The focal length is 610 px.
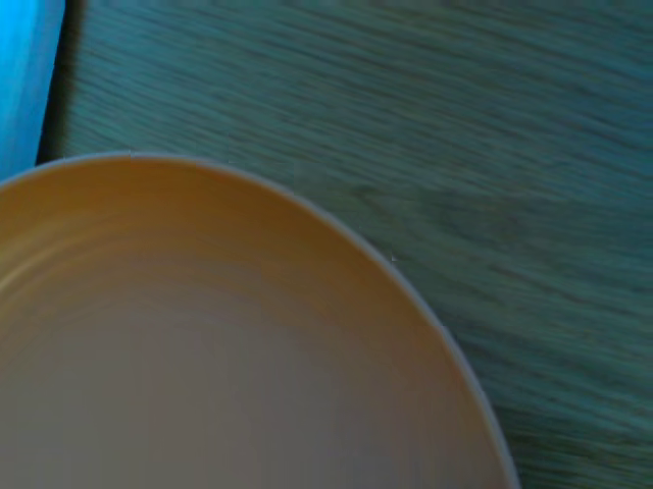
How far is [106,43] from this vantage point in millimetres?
226

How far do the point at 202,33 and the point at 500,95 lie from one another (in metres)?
0.104

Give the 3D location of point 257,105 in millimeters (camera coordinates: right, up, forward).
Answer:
(-26, 48, 206)

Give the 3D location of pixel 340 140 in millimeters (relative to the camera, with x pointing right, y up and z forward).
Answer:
(2, 35, 196)

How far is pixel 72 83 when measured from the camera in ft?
0.753

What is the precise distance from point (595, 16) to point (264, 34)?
0.103m

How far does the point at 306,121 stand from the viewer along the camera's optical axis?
200 millimetres

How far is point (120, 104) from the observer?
0.222 metres

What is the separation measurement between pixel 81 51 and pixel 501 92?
6.04 inches

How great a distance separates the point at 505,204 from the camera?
0.180 m

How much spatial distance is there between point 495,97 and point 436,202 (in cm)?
3.5

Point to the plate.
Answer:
(204, 358)

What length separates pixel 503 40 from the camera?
183mm

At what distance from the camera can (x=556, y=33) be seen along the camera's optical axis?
0.179m

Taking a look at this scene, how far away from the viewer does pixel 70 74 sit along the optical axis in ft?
0.755
